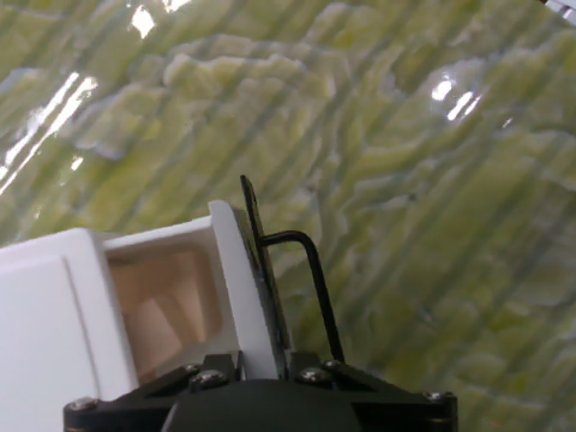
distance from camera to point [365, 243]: 17.3 inches
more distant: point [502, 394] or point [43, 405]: point [502, 394]
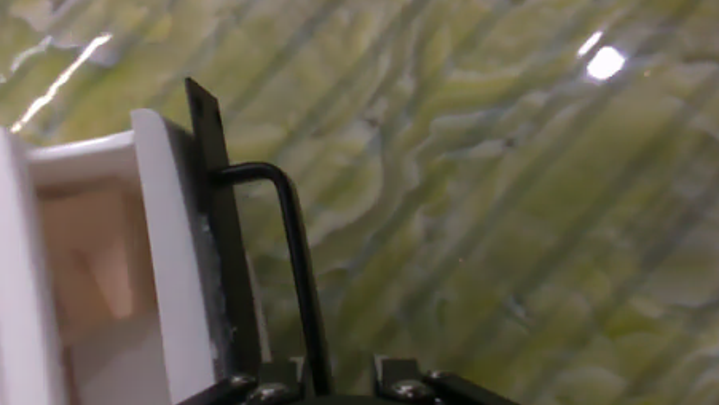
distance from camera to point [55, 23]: 17.7 inches
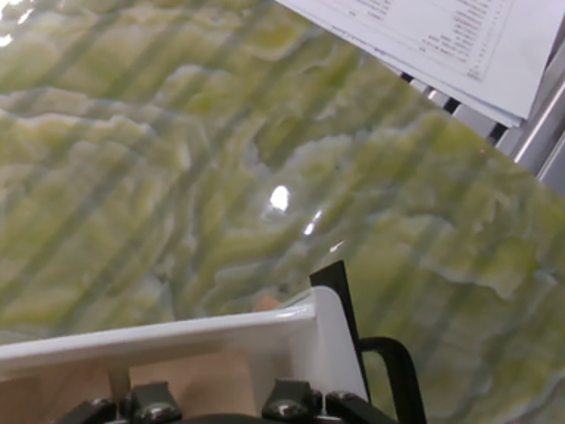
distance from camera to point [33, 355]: 9.1 inches
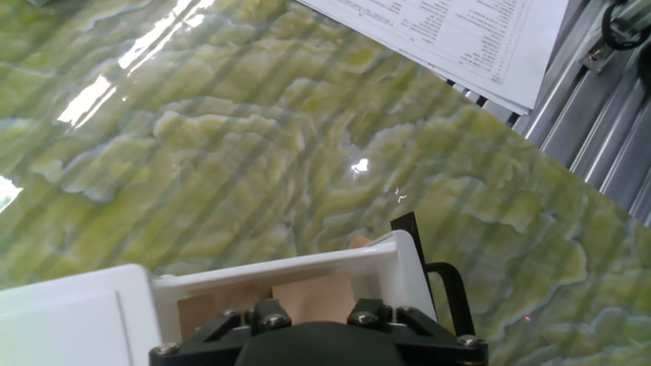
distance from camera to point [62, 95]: 17.6 inches
